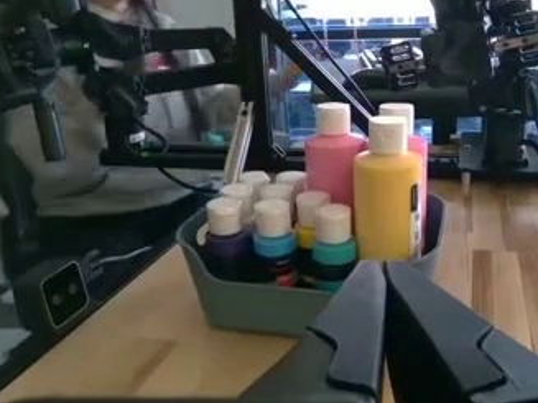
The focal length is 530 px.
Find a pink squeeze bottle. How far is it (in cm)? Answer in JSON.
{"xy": [334, 147], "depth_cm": 41.9}
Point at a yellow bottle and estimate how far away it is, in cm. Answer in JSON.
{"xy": [389, 176], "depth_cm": 36.8}
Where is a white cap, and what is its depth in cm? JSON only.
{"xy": [334, 214], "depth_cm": 38.8}
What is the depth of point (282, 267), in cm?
41.2
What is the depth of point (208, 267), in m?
0.41
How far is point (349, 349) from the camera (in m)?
0.07
